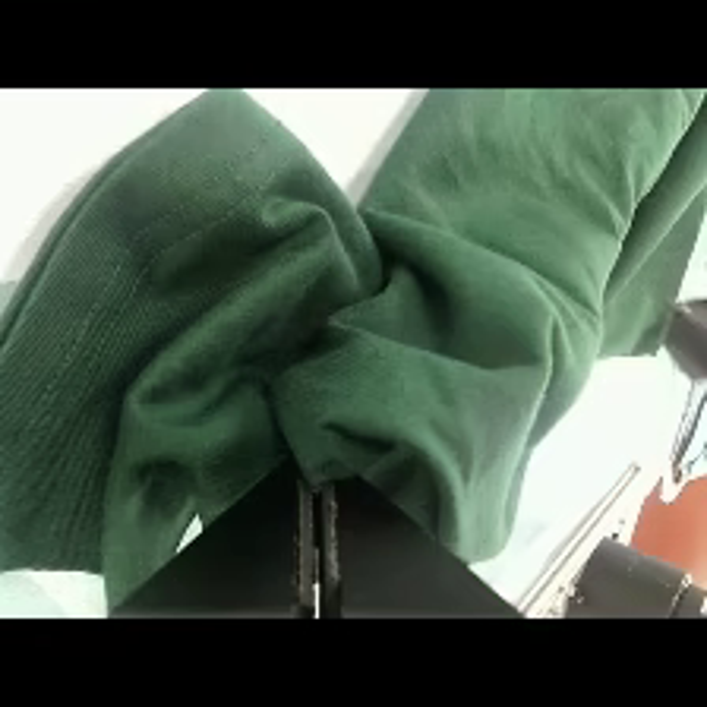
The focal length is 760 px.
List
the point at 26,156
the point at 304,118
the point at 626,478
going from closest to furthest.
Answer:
1. the point at 26,156
2. the point at 304,118
3. the point at 626,478

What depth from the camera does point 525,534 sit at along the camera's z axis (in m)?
0.501

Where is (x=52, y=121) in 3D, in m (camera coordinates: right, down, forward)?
(-0.051, -0.045, 0.140)

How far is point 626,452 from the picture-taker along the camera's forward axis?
0.677 meters

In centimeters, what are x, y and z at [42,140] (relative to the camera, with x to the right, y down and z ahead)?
(-5.3, -4.2, 14.0)

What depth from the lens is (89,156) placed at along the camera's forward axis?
5.82 inches

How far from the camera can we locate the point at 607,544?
2.153 ft

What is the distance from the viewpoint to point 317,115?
19.7cm

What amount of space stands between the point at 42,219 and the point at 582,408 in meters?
0.438

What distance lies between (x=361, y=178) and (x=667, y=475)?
2.605ft

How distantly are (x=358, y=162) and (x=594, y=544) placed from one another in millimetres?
531

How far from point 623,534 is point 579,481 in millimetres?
230

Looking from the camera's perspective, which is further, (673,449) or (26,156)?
(673,449)

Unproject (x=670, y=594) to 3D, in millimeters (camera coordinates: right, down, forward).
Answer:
(266, 179, 590)

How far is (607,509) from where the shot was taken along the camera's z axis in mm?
673

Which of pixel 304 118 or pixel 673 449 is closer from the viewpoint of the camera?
pixel 304 118

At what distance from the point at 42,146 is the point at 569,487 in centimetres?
49.1

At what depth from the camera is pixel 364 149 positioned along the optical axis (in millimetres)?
218

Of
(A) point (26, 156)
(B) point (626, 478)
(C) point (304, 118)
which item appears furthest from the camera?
(B) point (626, 478)

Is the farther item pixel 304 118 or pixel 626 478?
pixel 626 478

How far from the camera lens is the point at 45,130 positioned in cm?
13.9

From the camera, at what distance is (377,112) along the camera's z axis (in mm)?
217
